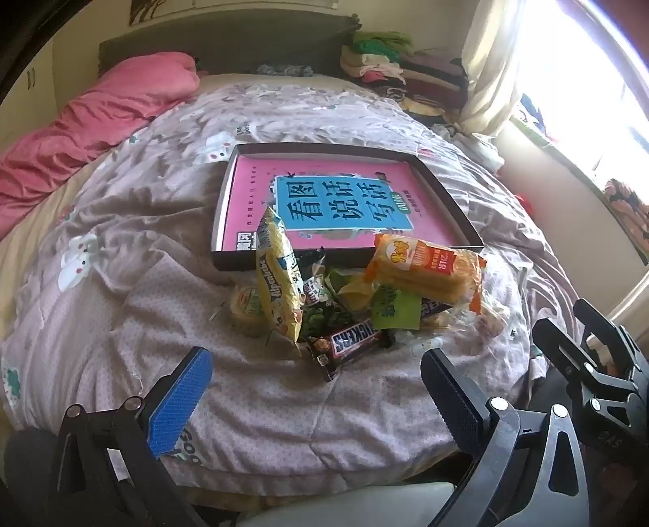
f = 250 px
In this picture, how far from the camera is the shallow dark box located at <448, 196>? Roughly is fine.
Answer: The depth is 31 cm.
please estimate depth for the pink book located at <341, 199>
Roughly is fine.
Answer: Roughly 31 cm from the viewpoint.
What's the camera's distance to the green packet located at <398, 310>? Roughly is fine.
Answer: The green packet located at <398, 310> sits about 19 cm away.
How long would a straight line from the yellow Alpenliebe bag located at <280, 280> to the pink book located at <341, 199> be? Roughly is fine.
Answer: ~18 cm
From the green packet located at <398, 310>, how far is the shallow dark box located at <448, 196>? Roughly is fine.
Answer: That's roughly 23 cm.
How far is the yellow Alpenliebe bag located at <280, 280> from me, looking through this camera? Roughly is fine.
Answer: 17 cm, roughly.
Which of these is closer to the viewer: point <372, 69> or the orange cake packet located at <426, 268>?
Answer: the orange cake packet located at <426, 268>
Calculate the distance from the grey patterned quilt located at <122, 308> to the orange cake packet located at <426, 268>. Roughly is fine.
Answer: roughly 26 cm
